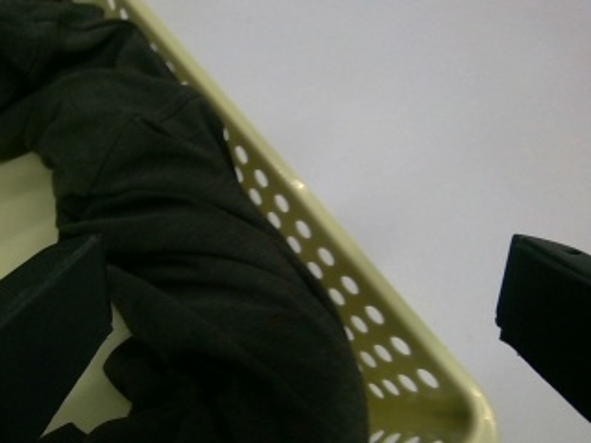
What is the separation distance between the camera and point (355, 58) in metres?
0.337

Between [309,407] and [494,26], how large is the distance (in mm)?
401

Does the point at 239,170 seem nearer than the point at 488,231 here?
Yes

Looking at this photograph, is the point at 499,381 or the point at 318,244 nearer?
the point at 318,244

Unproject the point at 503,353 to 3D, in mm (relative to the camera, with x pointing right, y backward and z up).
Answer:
(123, -246, -79)

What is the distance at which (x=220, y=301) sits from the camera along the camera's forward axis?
0.486 feet

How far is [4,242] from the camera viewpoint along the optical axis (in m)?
0.210

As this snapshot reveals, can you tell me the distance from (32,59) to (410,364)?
0.214 metres

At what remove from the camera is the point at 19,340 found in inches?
2.30

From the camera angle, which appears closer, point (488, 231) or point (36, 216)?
point (36, 216)

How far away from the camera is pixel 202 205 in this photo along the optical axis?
16.1 cm

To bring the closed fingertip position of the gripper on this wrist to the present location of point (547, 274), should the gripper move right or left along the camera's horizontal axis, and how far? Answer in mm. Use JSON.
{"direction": "right", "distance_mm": 47}

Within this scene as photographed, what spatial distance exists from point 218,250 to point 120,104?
3.04 inches

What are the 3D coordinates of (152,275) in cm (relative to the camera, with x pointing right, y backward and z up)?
(-5.8, -15.8, -2.2)

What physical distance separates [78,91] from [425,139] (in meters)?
0.239

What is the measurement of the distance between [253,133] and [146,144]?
0.045 m

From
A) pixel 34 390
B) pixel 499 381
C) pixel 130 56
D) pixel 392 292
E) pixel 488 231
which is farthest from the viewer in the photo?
pixel 488 231

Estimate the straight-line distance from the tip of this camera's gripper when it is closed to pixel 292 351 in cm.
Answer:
4.5

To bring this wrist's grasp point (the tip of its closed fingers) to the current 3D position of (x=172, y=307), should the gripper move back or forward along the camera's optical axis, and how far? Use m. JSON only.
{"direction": "forward", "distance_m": 0.026}

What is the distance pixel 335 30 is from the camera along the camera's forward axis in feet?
1.138

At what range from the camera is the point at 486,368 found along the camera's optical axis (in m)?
0.240

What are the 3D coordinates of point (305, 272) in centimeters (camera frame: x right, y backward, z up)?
(0.4, -16.3, -2.0)

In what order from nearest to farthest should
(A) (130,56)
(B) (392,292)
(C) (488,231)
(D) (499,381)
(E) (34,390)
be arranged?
(E) (34,390) → (B) (392,292) → (A) (130,56) → (D) (499,381) → (C) (488,231)

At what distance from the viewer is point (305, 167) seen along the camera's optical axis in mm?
279

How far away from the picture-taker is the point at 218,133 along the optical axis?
182 mm

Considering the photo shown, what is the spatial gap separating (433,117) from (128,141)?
0.803 feet

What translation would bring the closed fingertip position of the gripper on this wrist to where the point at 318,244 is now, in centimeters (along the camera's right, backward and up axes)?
(0.8, -5.7, -0.2)
